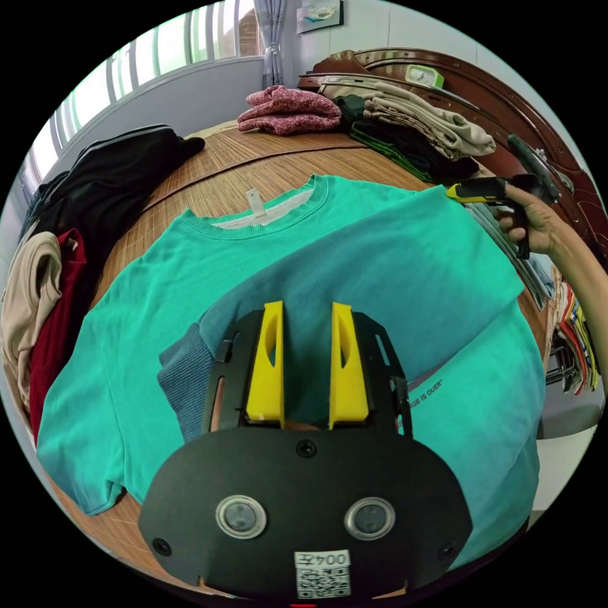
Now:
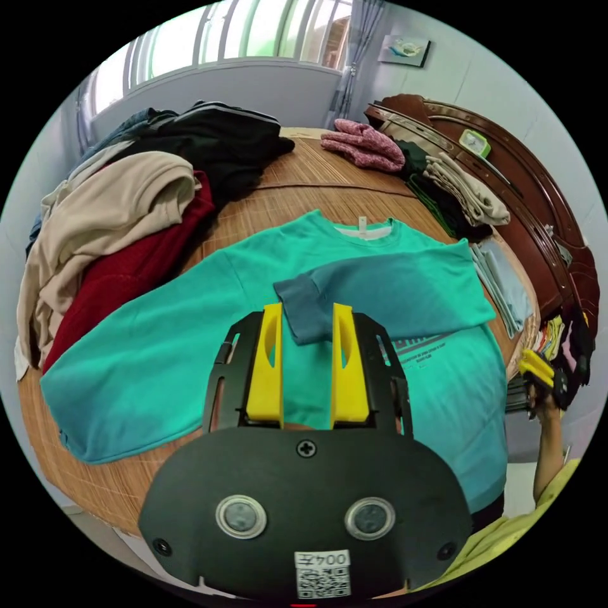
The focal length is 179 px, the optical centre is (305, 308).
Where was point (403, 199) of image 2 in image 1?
[344, 152]
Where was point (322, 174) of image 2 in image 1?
[225, 159]
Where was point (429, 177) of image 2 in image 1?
[371, 115]
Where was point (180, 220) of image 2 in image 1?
[59, 295]
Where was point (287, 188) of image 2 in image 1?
[174, 195]
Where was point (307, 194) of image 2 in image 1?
[194, 192]
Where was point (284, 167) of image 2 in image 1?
[183, 170]
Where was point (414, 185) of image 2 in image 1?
[359, 133]
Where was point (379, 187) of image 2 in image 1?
[306, 147]
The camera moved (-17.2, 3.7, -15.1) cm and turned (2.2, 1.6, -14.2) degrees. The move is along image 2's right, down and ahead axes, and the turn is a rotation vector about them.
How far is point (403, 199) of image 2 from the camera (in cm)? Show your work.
In image 1: (344, 152)
Lens distortion: too large to triangulate
Depth ≈ 53.6 cm
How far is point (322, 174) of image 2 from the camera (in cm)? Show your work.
In image 1: (225, 159)
Lens distortion: too large to triangulate
Depth ≈ 50.0 cm
